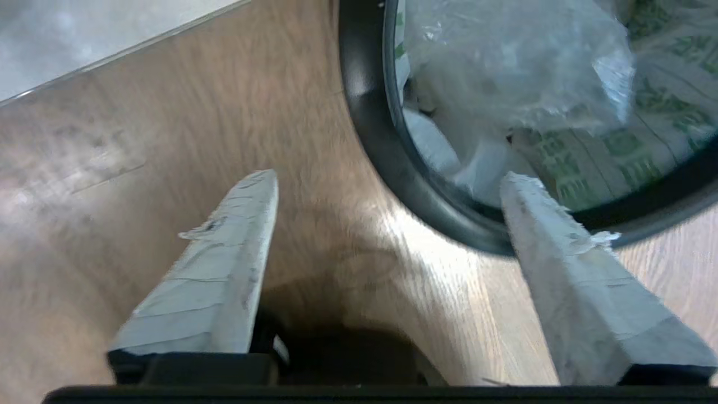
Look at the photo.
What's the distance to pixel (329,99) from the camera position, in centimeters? 46.8 centimeters
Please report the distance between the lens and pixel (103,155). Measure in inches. 19.4 inches
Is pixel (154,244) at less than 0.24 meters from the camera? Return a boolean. false
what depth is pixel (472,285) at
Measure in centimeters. 61.8 centimeters
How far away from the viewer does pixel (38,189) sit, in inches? 20.1 inches
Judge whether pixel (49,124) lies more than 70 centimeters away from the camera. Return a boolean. false
